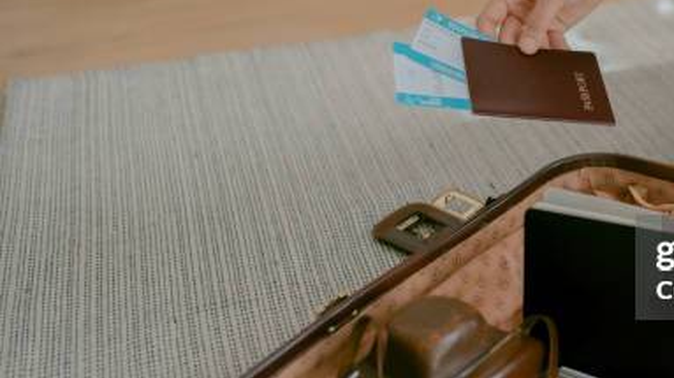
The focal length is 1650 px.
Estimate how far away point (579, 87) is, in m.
1.414
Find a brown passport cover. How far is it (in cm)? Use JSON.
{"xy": [535, 83], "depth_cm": 140.4}
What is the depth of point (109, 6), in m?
2.068
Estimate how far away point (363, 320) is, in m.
1.243
